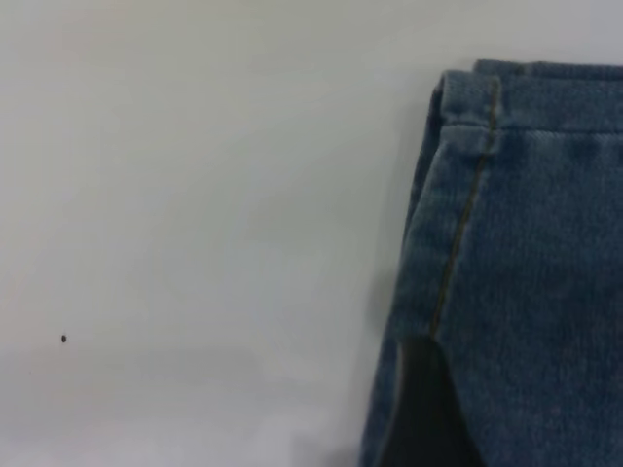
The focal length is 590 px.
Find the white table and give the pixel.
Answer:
(195, 224)

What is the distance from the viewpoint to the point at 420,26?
20.2cm

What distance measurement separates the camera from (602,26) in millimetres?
190

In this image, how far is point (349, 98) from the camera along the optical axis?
20.1cm

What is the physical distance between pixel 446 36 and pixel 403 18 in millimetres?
16

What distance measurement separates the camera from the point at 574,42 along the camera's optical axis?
189 mm

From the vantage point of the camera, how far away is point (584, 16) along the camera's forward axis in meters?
0.192

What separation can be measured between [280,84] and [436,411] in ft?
0.469

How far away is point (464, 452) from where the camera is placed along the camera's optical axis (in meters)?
0.084

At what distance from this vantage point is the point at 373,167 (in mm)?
193

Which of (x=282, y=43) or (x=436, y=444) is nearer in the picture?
(x=436, y=444)

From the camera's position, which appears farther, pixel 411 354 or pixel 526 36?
pixel 526 36

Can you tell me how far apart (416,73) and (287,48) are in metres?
0.047

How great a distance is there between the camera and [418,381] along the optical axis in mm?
103

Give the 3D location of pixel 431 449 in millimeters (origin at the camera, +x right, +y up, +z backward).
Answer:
(16, -29, -84)

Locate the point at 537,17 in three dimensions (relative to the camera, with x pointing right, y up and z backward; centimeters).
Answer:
(7.1, 7.2, -19.5)

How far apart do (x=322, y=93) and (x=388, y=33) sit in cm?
3.0
